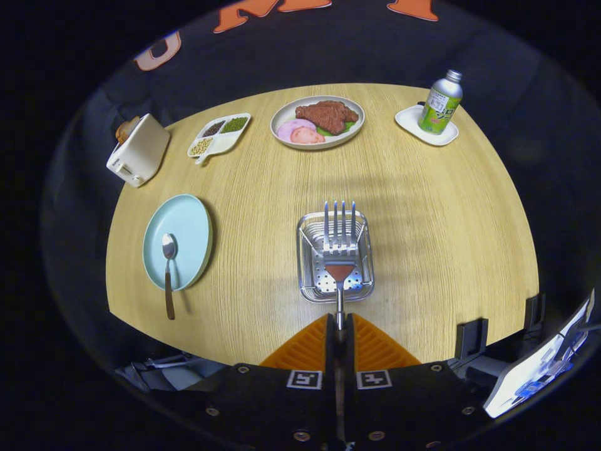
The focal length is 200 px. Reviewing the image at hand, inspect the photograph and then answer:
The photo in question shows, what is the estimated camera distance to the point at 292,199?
0.351 metres

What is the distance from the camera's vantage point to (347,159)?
14.18 inches

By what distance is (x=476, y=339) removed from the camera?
17.5 cm

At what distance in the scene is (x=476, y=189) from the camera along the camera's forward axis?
284 millimetres

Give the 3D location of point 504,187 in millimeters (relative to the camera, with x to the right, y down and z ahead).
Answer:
(432, -106, 269)

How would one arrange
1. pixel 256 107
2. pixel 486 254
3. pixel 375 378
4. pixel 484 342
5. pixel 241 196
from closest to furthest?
pixel 375 378, pixel 484 342, pixel 486 254, pixel 241 196, pixel 256 107

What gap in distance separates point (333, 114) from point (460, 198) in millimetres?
325

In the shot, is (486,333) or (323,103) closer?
(486,333)

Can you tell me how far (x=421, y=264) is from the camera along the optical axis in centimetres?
26.5

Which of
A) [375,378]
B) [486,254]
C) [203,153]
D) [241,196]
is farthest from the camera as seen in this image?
[203,153]

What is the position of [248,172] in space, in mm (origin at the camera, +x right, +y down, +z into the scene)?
(-110, -123, 400)

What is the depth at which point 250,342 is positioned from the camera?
0.279 metres

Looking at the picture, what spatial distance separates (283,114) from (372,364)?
534 millimetres

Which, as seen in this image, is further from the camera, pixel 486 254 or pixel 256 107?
pixel 256 107

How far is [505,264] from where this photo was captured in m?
0.220

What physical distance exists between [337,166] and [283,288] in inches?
10.16

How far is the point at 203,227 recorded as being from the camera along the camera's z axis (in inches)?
14.21

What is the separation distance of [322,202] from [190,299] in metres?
0.326

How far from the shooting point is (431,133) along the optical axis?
346mm

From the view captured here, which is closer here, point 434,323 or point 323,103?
point 434,323

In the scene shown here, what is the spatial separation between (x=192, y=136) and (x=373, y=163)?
55.5 cm

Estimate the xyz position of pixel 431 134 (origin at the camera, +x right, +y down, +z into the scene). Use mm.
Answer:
(276, -242, 347)

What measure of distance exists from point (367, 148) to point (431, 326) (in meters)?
0.382
